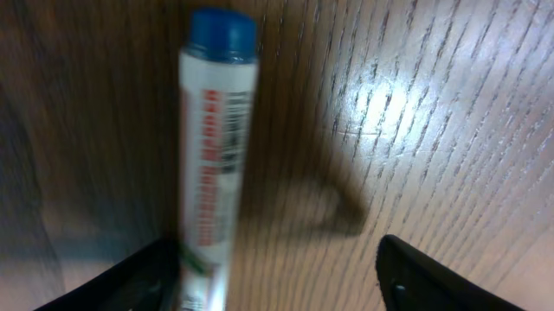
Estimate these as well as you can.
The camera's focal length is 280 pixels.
**How far is the surface at (307, 80) to the surface at (483, 275) in cm? Tell me briefly.**
I'd say 12.9 cm.

**How far is the surface at (343, 17) to the surface at (119, 218) in cm? Tell me briefly.**
I'd say 8.9 cm.

**How far is the surface at (496, 111) to the surface at (505, 26) in cm? Tell me briefly.**
I'd say 2.5 cm.

**Say which is more distant from the camera: the surface at (343, 17) or the surface at (119, 218). Tell me briefly.**
the surface at (119, 218)

**Tell me the distance from the viewpoint to the surface at (307, 80). (in cm) Tell me briefly.**
I'd estimate 7.5 cm.

**Check the photo: how much farther is the surface at (483, 275) than the surface at (496, 111) in cm? Tell me briefly.**
4.3 cm more distance.

